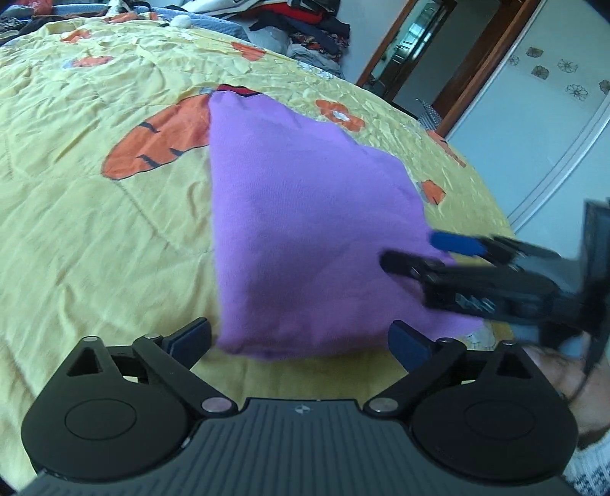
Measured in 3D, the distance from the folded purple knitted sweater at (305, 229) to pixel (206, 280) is 6.9 cm.
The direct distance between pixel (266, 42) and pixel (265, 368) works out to 201.9 cm.
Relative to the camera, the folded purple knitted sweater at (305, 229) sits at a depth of 18.1 cm.
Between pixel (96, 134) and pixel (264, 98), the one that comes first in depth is pixel (96, 134).
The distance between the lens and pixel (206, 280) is 16.3 cm.
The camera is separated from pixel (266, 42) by 149.1 cm.
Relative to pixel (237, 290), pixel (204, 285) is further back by 3.0 cm.
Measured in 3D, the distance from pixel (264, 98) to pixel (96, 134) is 21.2 cm.
